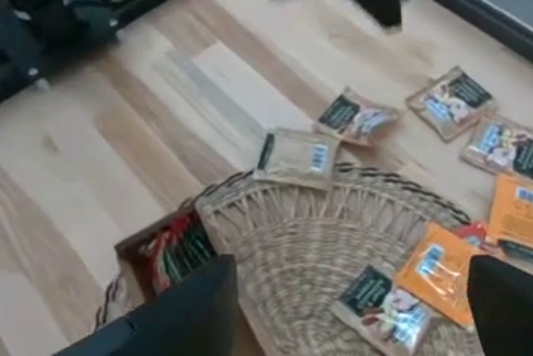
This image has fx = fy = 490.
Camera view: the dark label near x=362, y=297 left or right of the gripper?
To line up with the dark label near x=362, y=297, the gripper must shift right.
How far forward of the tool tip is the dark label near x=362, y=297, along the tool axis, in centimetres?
Depth-wise, along the approach, the dark label near x=362, y=297 lies in front of the fingers by 26.0 centimetres.
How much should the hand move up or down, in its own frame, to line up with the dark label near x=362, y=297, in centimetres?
In the gripper frame, the vertical correction needed to align with the dark label near x=362, y=297 is 17.9 centimetres down.
